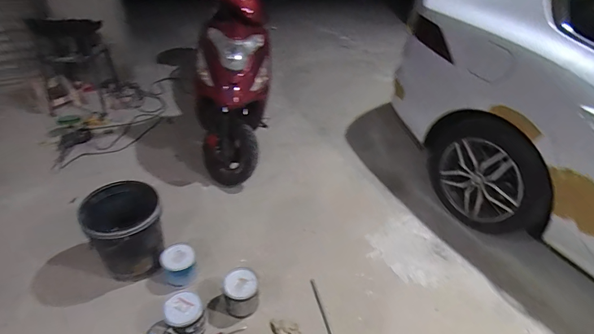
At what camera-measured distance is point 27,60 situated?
223.3 centimetres

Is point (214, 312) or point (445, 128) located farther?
point (445, 128)

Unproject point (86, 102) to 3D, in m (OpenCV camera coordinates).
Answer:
(-1.435, -0.441, 2.393)

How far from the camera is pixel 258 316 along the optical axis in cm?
147.2

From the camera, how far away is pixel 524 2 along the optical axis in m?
1.601

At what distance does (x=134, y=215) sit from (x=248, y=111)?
810mm

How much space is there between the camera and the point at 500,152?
1707 mm

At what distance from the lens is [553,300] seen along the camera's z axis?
1.738 metres

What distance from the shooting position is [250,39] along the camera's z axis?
74.30 inches

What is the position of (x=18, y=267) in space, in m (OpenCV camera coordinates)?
(-1.213, 0.436, 1.527)

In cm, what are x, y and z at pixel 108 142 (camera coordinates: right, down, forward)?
(-116.6, -15.2, 217.1)

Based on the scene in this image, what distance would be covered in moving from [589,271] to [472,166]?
67.5 cm

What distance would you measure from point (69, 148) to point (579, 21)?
2738mm

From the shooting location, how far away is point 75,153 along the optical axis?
6.944 ft

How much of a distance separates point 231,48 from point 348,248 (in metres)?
1.193

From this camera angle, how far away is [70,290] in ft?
4.947

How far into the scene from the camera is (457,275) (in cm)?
167.4

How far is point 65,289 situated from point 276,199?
1.066 meters

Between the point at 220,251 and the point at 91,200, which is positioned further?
the point at 220,251

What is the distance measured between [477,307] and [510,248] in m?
0.466
